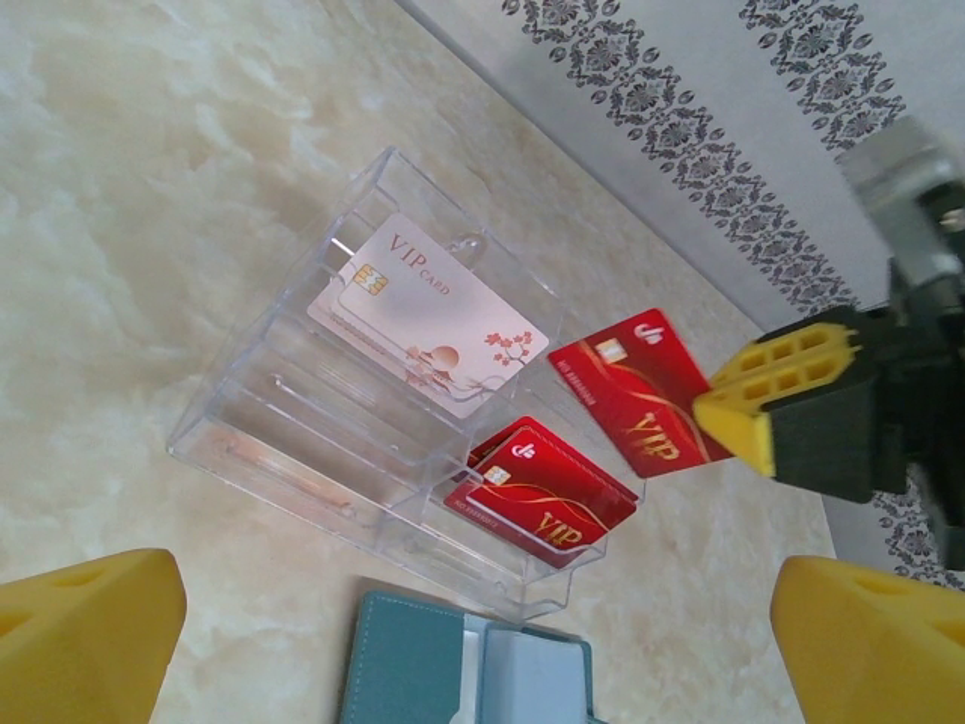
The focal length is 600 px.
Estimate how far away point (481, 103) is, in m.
0.477
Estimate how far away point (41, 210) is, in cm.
21.8
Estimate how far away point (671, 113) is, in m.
0.566
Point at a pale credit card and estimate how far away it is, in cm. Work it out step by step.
Position in the image: (427, 309)
Endpoints: (387, 369), (470, 270)
Size in pixels = sqrt((470 - 387)**2 + (369 - 270)**2) = 129 px
True size ~ 5.5 cm
Distance from the camera = focal length * true size / size in pixels = 600 * 5.5 / 129 = 25.6 cm
